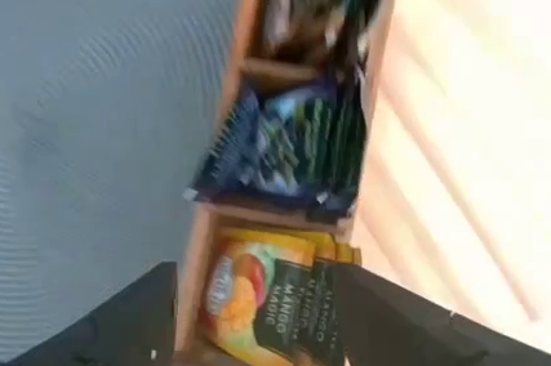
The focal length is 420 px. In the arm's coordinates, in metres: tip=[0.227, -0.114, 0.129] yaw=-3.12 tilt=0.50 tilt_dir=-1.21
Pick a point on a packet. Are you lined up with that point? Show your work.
Packet: pixel (262, 266)
Where the gripper would land: (276, 268)
Offset right in the image ≈ -0.007 m
Offset up in the image ≈ 0.001 m
Image right, in the arm's axes = (cos(yaw), sin(yaw)) = (cos(-3.12), sin(-3.12)) = (-1.000, -0.022)
Image up, in the arm's axes = (-sin(yaw), cos(yaw)) = (0.022, -1.000)
Move = offset right · image right + offset up · image up = -0.007 · (-1.000, -0.022) + 0.001 · (0.022, -1.000) = (0.007, -0.001) m
Goal = tip + move = (0.227, -0.114) + (0.007, -0.001) = (0.234, -0.115) m
Length of the move = √(0.007² + (-0.001)²) = 0.007 m
Lined up (within 0.02 m)? 0.007 < 0.02, so yes
